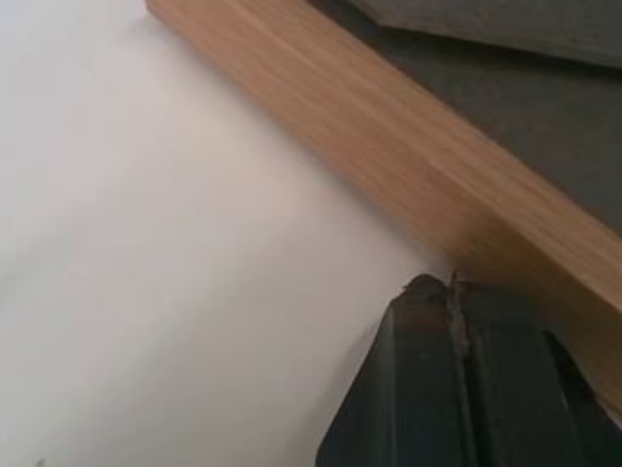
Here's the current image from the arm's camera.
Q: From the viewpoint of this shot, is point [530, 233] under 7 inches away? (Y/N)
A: Y
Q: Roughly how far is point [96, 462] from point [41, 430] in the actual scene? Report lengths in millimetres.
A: 9 millimetres
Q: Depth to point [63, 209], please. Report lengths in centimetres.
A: 11.2 centimetres
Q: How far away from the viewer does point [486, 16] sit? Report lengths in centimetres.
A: 9.6 centimetres
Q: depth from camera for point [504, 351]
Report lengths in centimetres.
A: 6.8 centimetres
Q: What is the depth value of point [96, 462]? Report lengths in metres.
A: 0.092 metres
